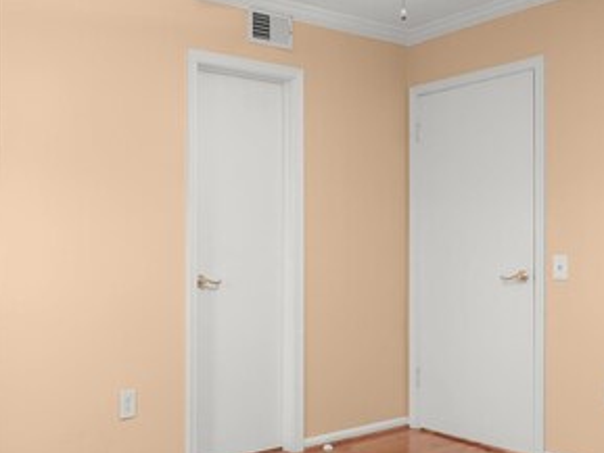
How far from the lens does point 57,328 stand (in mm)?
3073

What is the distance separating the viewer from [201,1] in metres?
3.60

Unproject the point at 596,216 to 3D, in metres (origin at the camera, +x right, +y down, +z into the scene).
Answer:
(1.40, -0.05, 3.66)

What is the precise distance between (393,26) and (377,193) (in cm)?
100

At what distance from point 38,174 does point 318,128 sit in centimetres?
166

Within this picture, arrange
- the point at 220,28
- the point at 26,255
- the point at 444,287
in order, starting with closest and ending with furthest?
the point at 26,255
the point at 220,28
the point at 444,287

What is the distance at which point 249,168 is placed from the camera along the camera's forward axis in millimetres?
3879

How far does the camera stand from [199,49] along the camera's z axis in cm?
358

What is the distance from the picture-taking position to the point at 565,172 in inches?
149

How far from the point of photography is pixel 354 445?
4091 millimetres

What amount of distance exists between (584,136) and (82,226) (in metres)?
2.44

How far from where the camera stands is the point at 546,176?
12.7 feet

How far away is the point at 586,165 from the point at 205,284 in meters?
1.95

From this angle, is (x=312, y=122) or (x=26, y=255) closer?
(x=26, y=255)

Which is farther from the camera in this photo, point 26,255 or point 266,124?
point 266,124

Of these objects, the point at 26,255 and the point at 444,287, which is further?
the point at 444,287

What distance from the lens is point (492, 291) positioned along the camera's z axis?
4.09 metres

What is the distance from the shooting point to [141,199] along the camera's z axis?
3.34 m

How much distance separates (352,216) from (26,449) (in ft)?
7.19

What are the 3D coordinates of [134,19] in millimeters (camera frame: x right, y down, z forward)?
(-788, -968, 3345)

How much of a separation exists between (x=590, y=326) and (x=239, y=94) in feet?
6.84

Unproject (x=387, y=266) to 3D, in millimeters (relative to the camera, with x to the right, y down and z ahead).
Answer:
(499, 238, 4449)

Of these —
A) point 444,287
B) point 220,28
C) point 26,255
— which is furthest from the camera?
point 444,287
